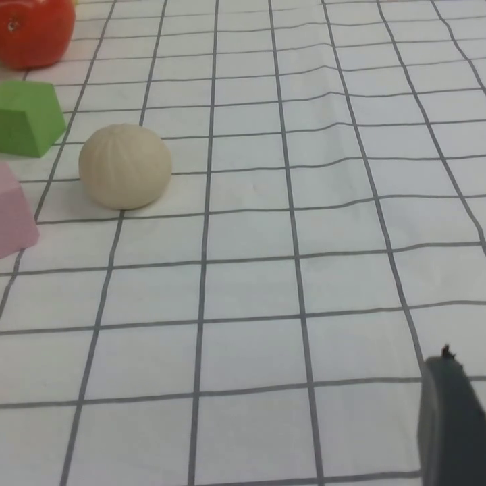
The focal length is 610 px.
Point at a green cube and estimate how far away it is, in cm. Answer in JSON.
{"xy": [21, 117], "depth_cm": 37.2}
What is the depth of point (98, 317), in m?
0.291
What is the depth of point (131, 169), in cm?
32.8
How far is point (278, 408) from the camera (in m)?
0.250
